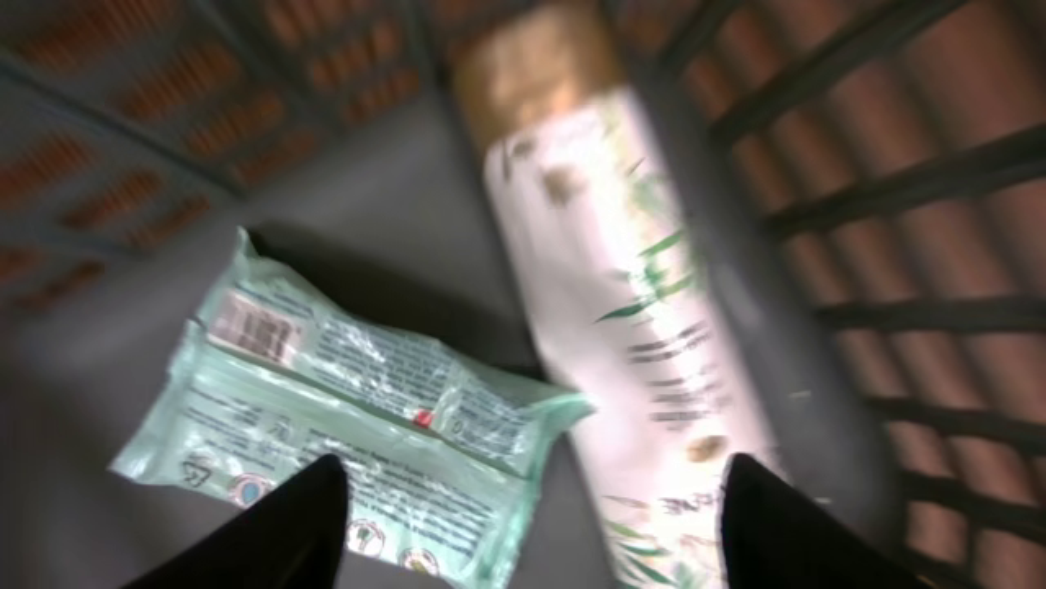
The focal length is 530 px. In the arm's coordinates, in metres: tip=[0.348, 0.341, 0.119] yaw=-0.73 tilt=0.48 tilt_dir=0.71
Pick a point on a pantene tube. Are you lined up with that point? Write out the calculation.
Pantene tube: at (630, 336)
Spot straight below the gripper: (505, 411)
Offset right in the picture ~ 0.034 m
Offset up in the picture ~ 0.024 m
Picture right, in the arm's axes = (cos(yaw), sin(yaw)) = (cos(-0.73), sin(-0.73)) = (0.745, -0.667)
Picture up, in the arm's axes = (-sin(yaw), cos(yaw)) = (0.667, 0.745)
Move = offset right * picture right + offset up * picture up = 0.034 * (0.745, -0.667) + 0.024 * (0.667, 0.745) = (0.041, -0.005) m
New position = tip + move = (0.348, 0.341) + (0.041, -0.005) = (0.389, 0.336) m
Length of the move = sqrt(0.041**2 + (-0.005)**2) = 0.041 m
Lined up (within 0.02 m)? 0.041 >= 0.02, so no
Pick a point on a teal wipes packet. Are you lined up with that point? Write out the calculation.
Teal wipes packet: at (299, 383)
Spot straight below the gripper: (505, 411)
Offset right in the picture ~ -0.062 m
Offset up in the picture ~ 0.008 m
Picture right, in the arm's axes = (cos(yaw), sin(yaw)) = (cos(-0.73), sin(-0.73)) = (0.745, -0.667)
Picture up, in the arm's axes = (-sin(yaw), cos(yaw)) = (0.667, 0.745)
Move = offset right * picture right + offset up * picture up = -0.062 * (0.745, -0.667) + 0.008 * (0.667, 0.745) = (-0.041, 0.047) m
New position = tip + move = (0.348, 0.341) + (-0.041, 0.047) = (0.307, 0.388) m
Length of the move = sqrt((-0.041)**2 + 0.047**2) = 0.062 m
Lined up (within 0.02 m)? 0.062 >= 0.02, so no
